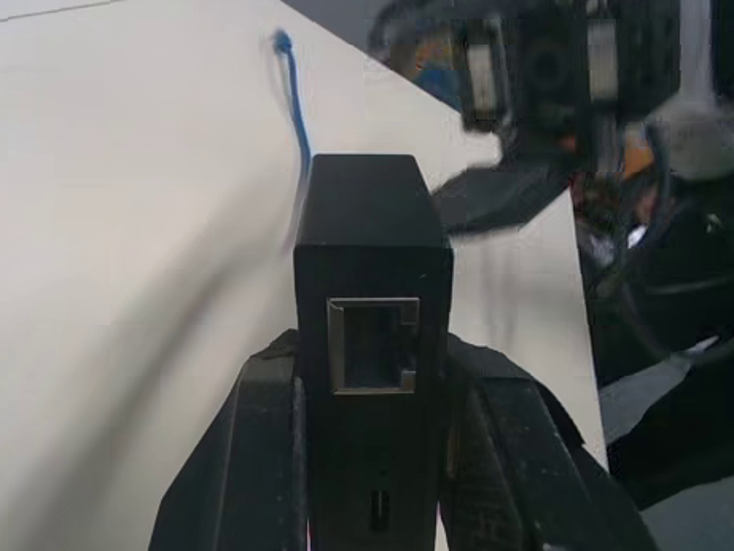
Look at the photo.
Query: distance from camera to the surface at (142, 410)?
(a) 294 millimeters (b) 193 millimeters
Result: (b)
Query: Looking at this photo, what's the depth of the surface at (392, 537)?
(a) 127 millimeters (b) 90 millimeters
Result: (b)
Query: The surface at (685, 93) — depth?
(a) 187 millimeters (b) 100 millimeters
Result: (a)
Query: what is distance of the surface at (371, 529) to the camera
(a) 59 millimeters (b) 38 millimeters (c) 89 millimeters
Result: (c)
